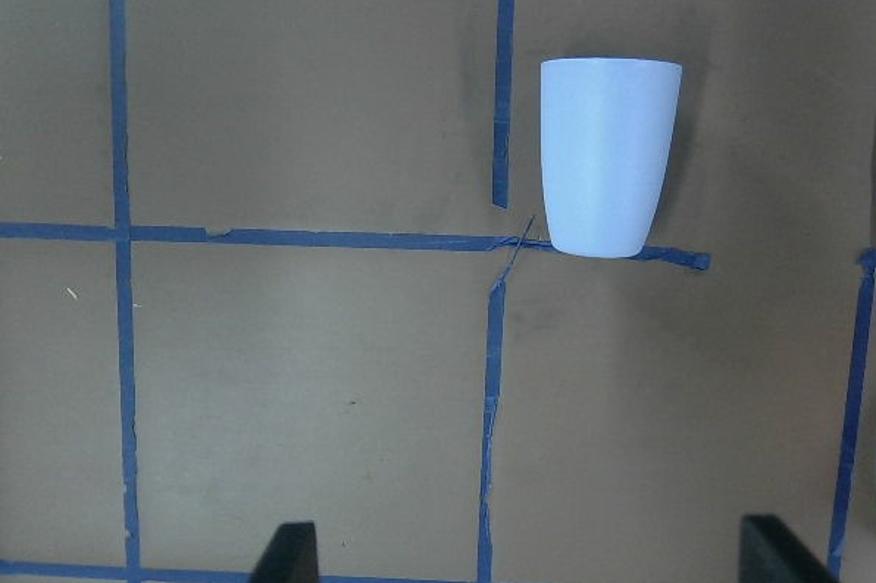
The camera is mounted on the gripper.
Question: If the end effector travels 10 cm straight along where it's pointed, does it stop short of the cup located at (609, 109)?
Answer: Yep

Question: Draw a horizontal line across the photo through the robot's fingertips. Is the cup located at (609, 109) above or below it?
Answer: The cup located at (609, 109) appears above the robot's fingertips in the photo.

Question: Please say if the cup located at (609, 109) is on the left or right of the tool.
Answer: Right, I think.

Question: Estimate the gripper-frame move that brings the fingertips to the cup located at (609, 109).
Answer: It's 5.8 cm right, 13.1 cm up and 21.5 cm forward in the gripper's frame.

